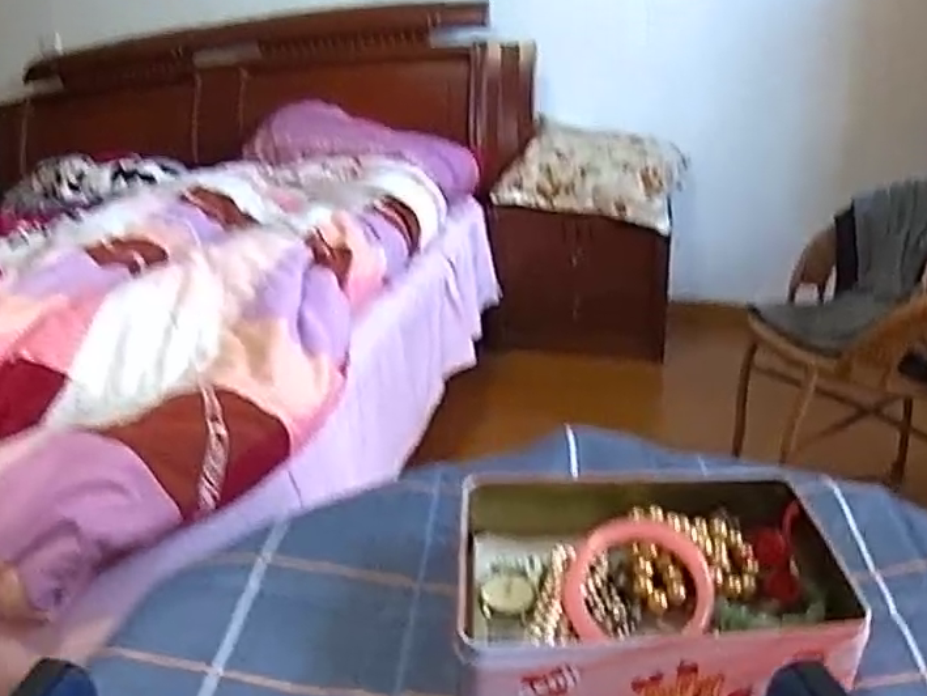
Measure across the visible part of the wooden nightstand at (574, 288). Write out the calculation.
True span ≈ 40.0 cm
Edge pixels: (570, 351), (580, 214)
Span in pixels = √((580 − 570)² + (351 − 214)²) = 137 px
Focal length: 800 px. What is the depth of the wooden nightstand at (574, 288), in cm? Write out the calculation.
Distance = focal length × true span ÷ span in pixels = 800 × 40.0 ÷ 137 = 233.6 cm
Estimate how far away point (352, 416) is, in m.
1.189
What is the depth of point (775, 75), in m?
2.152
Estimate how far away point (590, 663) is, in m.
0.335
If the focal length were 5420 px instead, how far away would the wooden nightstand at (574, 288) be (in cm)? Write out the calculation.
Distance = focal length × true span ÷ span in pixels = 5420 × 40.0 ÷ 137 = 1582.5 cm
